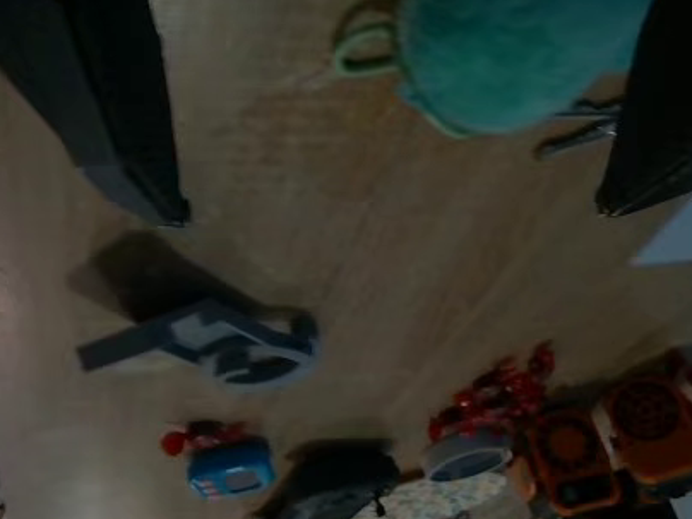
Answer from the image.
(1) Is it the case that the spot at <468, 124> is closer to the camera than the spot at <651, 81>? (yes/no)
Solution: no
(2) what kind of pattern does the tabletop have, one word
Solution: Woodgrain
(3) distance camera the point at pixel <543, 2>
(Unit: mm)
Solution: ~165 mm
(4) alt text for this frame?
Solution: A dim view between dark gripper fingers of assorted small objects scattered on a wooden surface.
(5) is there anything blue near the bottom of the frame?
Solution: Yes, a small blue item.
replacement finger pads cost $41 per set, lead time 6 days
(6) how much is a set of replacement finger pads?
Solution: A set of replacement finger pads costs $41.
